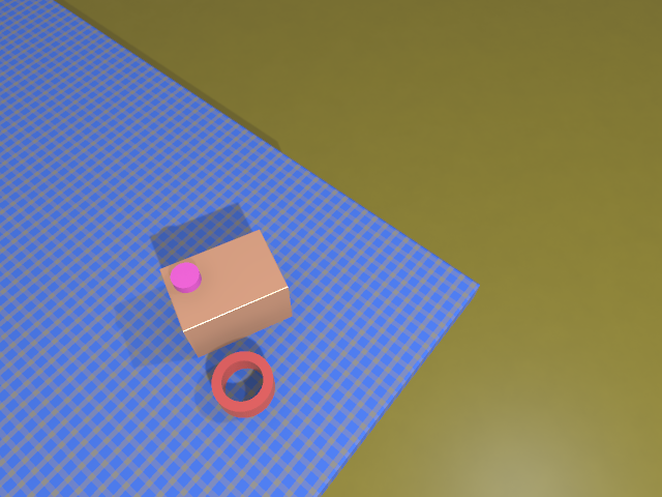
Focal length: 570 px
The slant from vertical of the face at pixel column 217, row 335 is 0°.
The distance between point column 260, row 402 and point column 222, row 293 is 0.086 meters.
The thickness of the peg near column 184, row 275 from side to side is 0.022 meters.
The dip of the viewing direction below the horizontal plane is 60°.
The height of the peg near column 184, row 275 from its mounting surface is 0.009 meters.
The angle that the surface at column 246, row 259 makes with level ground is 0°.
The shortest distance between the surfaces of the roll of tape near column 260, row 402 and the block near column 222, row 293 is 0.017 meters.
